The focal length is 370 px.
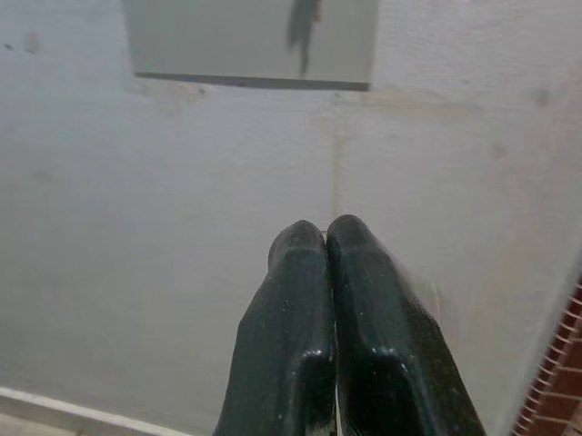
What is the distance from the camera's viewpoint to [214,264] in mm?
549

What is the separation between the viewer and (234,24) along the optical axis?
1.315 feet

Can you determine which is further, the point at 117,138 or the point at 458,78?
the point at 117,138

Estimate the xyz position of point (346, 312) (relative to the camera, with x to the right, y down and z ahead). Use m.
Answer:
(0.009, 0.018, 0.064)

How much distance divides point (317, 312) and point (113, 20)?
0.49 meters

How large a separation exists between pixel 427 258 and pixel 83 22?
516 mm

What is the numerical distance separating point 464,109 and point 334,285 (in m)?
0.38

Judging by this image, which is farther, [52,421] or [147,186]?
[52,421]

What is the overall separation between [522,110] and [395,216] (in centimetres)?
17.4

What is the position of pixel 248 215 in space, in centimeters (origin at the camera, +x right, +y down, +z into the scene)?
(-5.9, 0.5, 50.0)

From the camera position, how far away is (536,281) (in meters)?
0.45

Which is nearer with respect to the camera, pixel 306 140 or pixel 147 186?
pixel 306 140

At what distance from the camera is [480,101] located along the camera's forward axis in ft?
1.24

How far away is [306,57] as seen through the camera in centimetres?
39.8

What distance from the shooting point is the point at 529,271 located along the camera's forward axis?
0.44 meters

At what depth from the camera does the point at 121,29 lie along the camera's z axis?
0.43 meters

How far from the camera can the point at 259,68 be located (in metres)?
0.41

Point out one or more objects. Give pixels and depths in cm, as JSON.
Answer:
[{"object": "board", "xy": [251, 41], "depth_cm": 40.4}]
